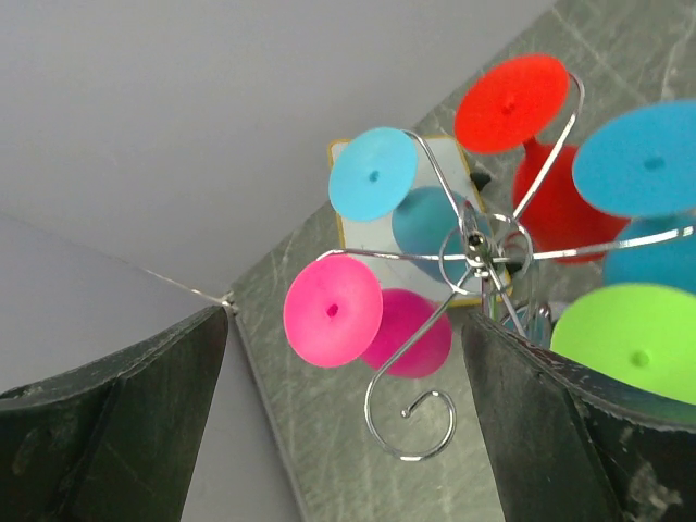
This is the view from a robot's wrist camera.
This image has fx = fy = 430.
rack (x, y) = column 475, row 251
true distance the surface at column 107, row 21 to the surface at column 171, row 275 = 42 cm.
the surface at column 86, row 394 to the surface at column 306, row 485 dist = 61 cm.
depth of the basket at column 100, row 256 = Not in view.
